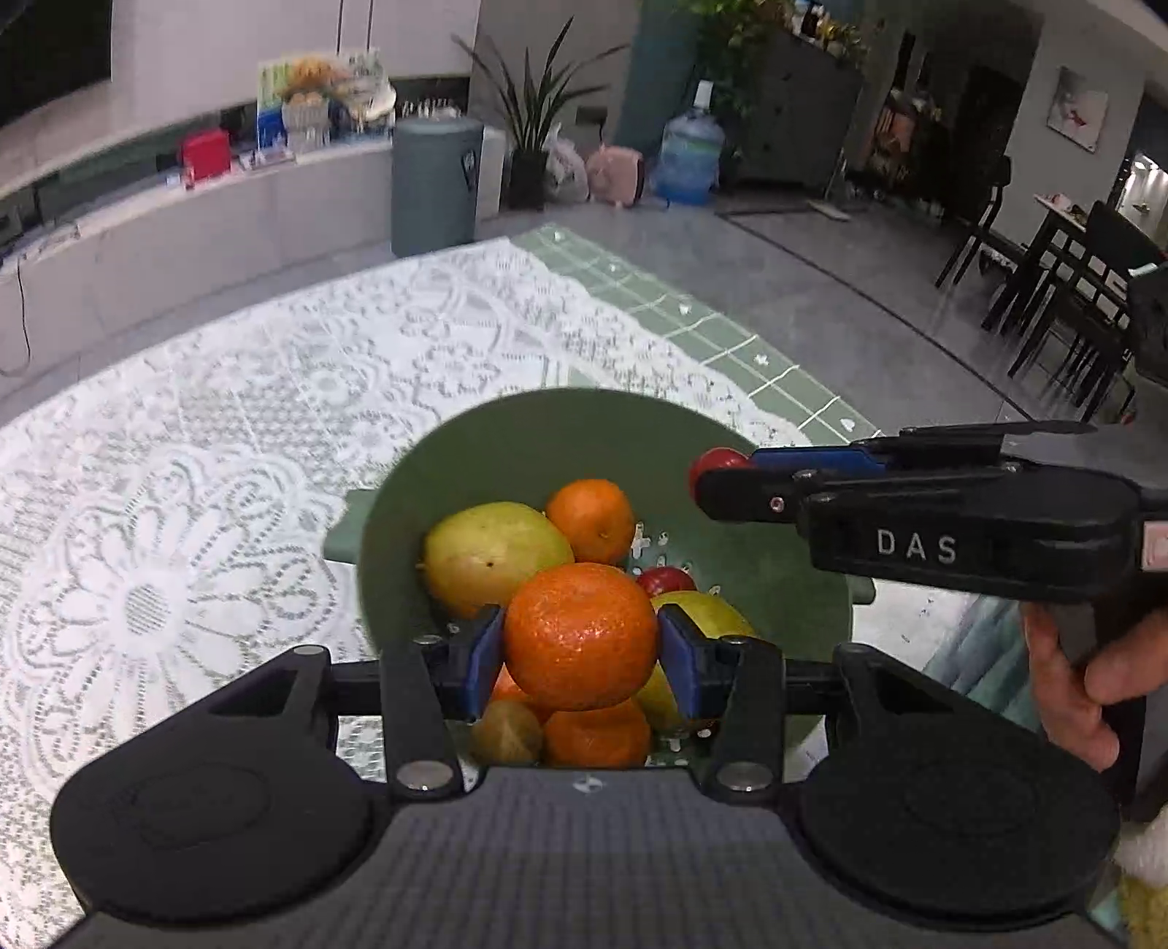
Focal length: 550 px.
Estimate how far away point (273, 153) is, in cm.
115.5
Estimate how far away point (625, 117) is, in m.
2.019
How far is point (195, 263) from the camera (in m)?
1.077
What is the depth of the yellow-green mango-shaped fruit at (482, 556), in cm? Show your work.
Physical size ≈ 6.1 cm
Edge pixels: (428, 591), (545, 516)
Apparent size = √((545 - 428)² + (591 - 516)²) = 139 px
Depth = focal length · physical size / apparent size = 550 · 6.1 / 139 = 24.1 cm
